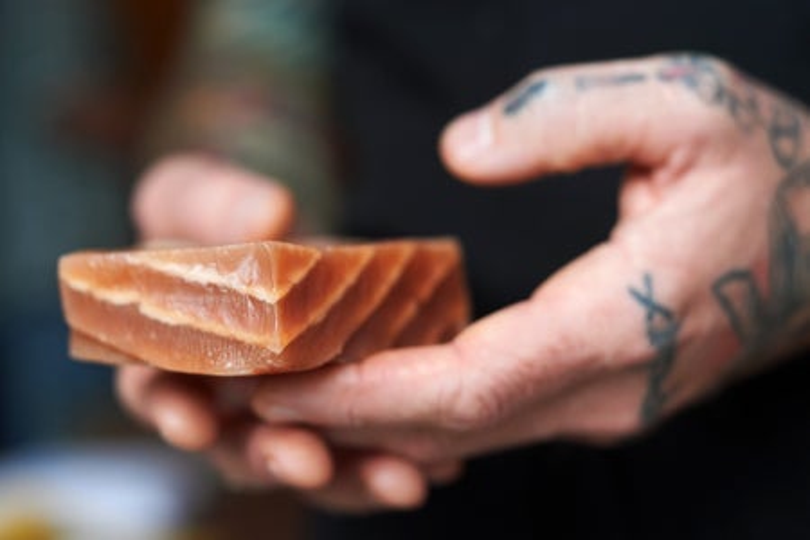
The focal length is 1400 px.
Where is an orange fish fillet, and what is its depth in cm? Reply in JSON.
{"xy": [261, 303], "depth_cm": 31.2}
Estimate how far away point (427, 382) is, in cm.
33.0
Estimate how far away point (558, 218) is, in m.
0.441
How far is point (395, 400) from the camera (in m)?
0.332
